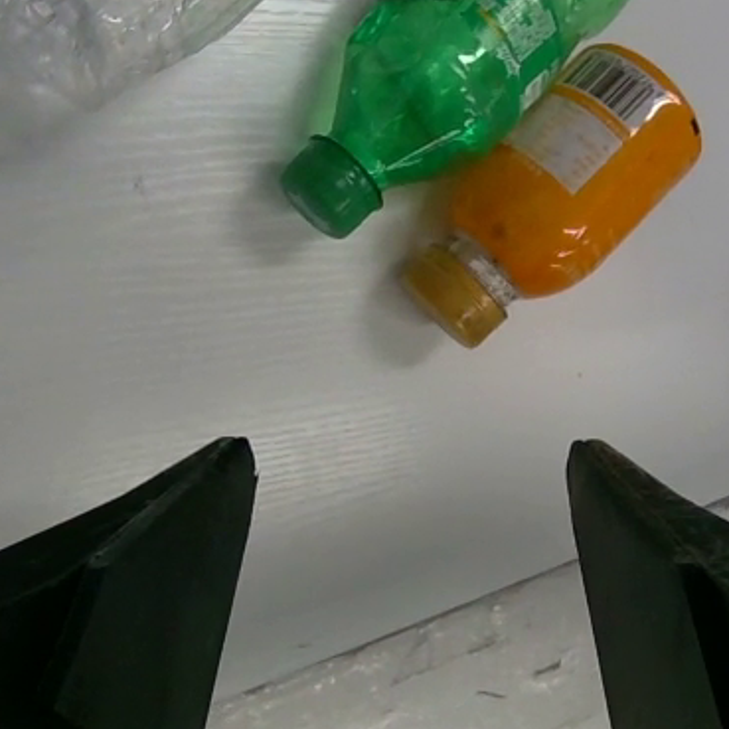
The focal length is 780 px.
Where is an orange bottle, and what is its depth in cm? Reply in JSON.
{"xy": [605, 145], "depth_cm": 26.9}
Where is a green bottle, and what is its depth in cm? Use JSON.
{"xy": [469, 40], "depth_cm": 24.3}
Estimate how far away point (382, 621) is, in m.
0.33
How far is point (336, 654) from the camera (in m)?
0.32
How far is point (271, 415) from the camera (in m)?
0.28
